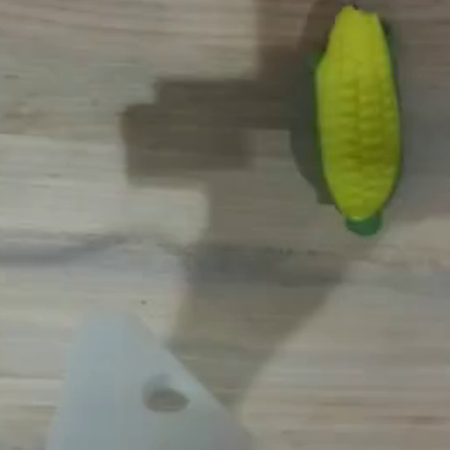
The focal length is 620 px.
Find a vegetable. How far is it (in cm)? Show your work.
Pixel: (358, 110)
Opposite edges: (352, 5), (362, 233)
Apparent span = √((362 - 352)² + (233 - 5)²) = 228 px
Physical span ≈ 9.1 cm
Depth = focal length × physical span / apparent span = 620 × 9.1 / 228 = 24.7 cm
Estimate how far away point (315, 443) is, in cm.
35.6
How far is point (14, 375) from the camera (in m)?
0.312
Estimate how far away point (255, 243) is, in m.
0.295
